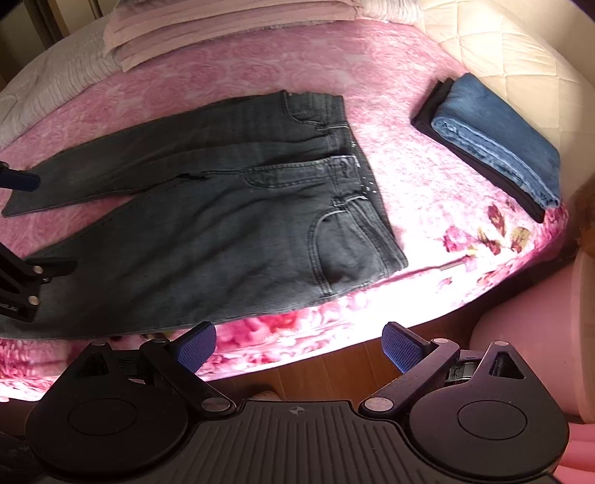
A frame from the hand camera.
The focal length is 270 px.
So how far away from us is the black folded garment at pixel (427, 111) in this picture in mm? Tell me briefly. Don't guess: give missing if it isn't shown. I'd say 438 mm.
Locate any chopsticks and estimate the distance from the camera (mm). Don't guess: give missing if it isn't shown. missing
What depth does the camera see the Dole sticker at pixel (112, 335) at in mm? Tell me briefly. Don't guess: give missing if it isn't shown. missing
Depth to the spot at pixel (518, 258), please. Give it in mm. Tell me briefly. I'd estimate 381 mm.
Tell me the distance between the spot at pixel (196, 139) and the spot at pixel (334, 155). Give it in mm. Tell me briefly. Roughly 235 mm in a straight line.
